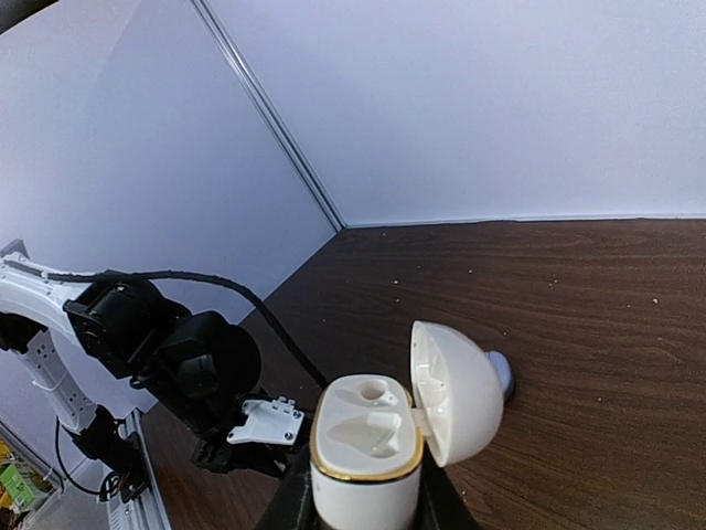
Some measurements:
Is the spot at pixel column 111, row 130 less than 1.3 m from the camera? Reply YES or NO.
YES.
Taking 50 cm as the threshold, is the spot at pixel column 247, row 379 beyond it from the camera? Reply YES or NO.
NO.
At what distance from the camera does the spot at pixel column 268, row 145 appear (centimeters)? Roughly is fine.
93 cm.
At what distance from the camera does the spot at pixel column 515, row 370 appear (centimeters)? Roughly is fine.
36 cm.
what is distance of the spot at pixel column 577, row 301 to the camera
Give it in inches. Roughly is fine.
15 in.
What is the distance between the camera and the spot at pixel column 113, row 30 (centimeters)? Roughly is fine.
64 cm.
